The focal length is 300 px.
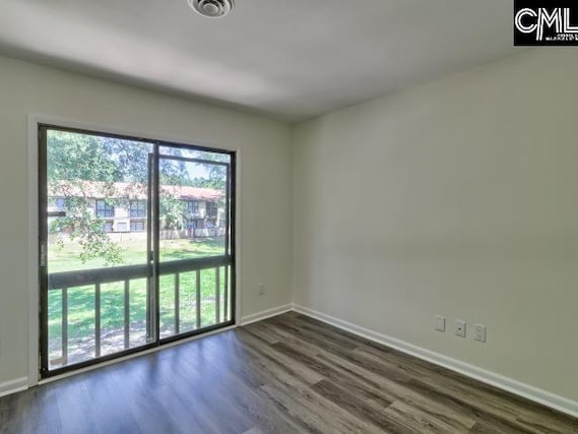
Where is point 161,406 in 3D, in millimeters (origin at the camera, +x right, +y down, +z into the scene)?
(-867, 1276, 1985)

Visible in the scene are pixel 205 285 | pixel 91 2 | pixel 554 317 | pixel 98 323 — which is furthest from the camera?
pixel 205 285

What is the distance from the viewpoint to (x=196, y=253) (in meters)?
3.15

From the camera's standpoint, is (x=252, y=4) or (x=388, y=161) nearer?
(x=252, y=4)

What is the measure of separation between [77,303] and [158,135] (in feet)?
5.31

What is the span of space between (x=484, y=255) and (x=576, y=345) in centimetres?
73

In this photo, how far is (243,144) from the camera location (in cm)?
342

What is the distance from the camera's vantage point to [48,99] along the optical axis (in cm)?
221

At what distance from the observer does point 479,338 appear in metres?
2.40

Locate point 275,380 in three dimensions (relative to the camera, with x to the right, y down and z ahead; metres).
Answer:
(-0.11, 1.27, 2.33)

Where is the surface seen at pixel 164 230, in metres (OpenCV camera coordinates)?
(-1.22, 0.13, 2.87)

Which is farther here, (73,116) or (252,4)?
(73,116)

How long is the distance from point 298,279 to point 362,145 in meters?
1.83

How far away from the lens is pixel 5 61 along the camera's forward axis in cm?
204

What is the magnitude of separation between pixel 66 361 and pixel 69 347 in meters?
0.11

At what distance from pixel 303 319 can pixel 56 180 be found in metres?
2.86

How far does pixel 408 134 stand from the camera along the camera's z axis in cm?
280

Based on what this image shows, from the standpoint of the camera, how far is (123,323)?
266 centimetres

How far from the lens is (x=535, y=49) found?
2117 mm

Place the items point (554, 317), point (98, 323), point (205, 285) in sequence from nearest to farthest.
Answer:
point (554, 317), point (98, 323), point (205, 285)

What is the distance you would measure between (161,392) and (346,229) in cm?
228

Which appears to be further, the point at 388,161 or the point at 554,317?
the point at 388,161

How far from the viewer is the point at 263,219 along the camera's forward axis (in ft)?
11.9
